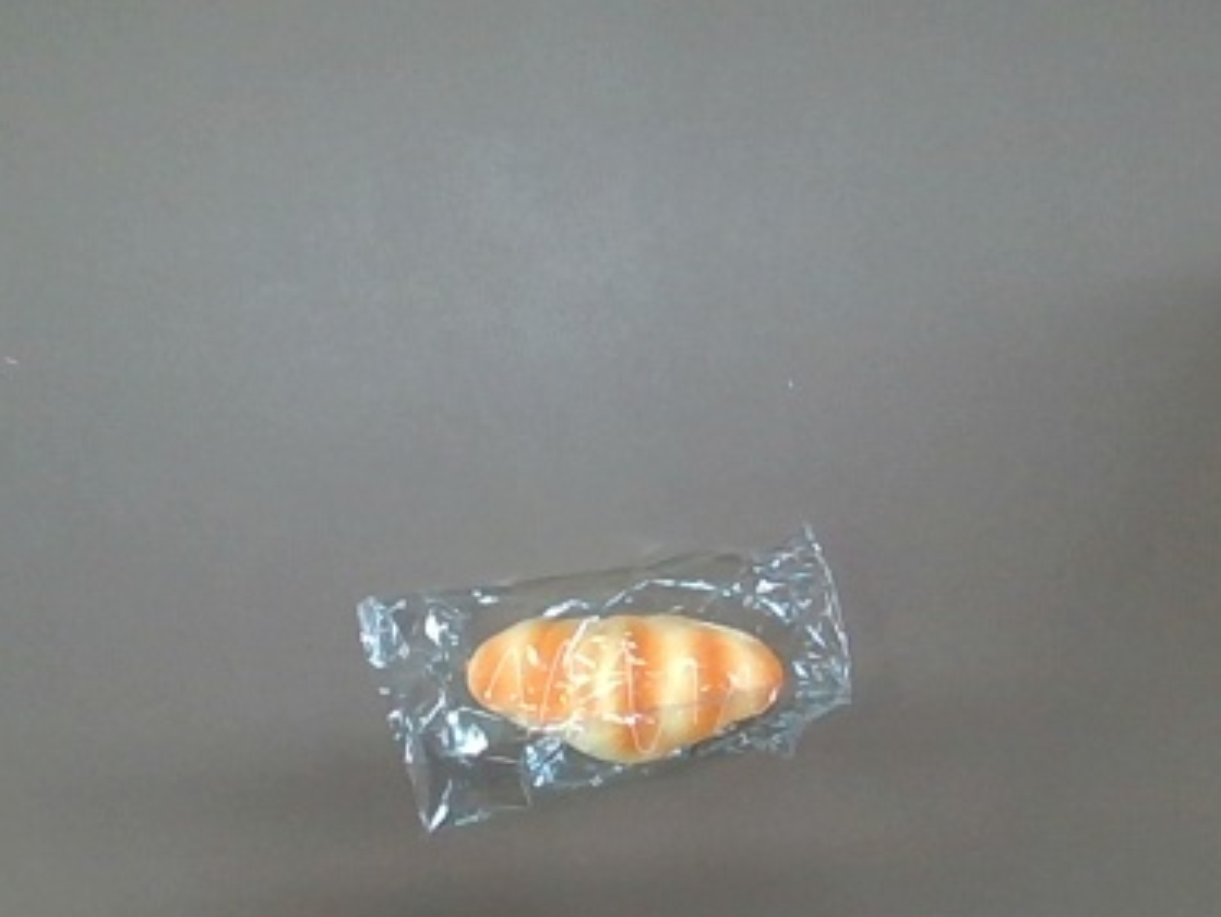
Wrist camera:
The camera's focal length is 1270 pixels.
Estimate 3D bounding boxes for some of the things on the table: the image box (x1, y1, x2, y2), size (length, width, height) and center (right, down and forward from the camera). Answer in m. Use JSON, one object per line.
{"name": "plastic wrapped bread", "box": [360, 527, 851, 832], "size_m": [0.198, 0.098, 0.032], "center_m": [0.002, 0.092, 0.526]}

